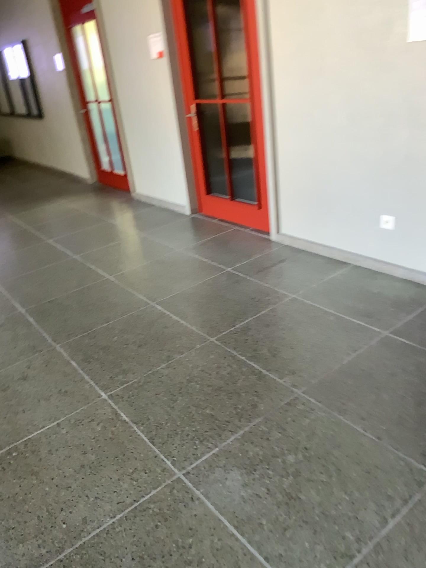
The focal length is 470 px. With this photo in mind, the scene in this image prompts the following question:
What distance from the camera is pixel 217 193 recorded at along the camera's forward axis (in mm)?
4551

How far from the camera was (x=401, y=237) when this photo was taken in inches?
120

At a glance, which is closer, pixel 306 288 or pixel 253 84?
pixel 306 288

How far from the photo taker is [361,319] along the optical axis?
2691mm

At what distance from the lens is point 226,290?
3.22 meters

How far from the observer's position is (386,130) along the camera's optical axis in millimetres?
2852

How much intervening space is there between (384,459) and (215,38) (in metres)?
3.68

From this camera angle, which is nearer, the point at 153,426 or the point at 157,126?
the point at 153,426

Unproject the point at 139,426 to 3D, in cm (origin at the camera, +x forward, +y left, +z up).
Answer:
(213, 33, -67)

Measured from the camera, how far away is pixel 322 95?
3.14 metres

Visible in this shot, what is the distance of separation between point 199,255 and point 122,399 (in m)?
1.78

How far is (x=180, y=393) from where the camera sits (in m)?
2.31

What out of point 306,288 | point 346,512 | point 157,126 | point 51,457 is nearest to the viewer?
point 346,512

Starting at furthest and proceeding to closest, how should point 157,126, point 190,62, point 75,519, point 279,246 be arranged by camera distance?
point 157,126 > point 190,62 > point 279,246 > point 75,519

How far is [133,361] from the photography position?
2596mm

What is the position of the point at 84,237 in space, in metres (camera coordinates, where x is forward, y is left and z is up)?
(4.61, 1.26, 0.40)

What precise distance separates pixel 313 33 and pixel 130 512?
2936mm

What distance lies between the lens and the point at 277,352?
2506 millimetres

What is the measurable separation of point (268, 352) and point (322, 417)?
1.79ft

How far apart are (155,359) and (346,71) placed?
6.95 feet

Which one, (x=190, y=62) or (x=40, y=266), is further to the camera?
(x=190, y=62)

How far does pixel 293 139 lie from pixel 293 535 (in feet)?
8.93

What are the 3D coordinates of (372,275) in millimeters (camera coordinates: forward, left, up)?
(3170, -1086, 18)
